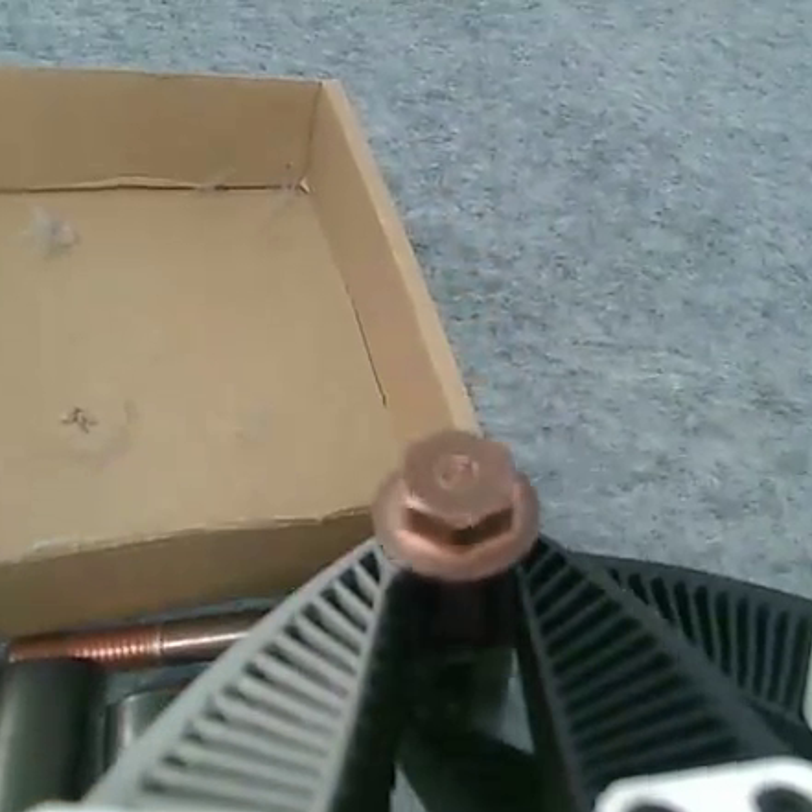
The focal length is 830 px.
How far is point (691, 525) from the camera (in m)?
0.252
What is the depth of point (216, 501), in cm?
21.2
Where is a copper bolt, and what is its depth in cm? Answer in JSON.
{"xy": [453, 514], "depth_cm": 11.1}
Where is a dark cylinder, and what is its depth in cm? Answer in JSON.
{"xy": [37, 737], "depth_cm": 15.6}
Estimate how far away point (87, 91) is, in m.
0.238
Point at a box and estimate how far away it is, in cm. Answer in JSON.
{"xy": [196, 354], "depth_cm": 23.6}
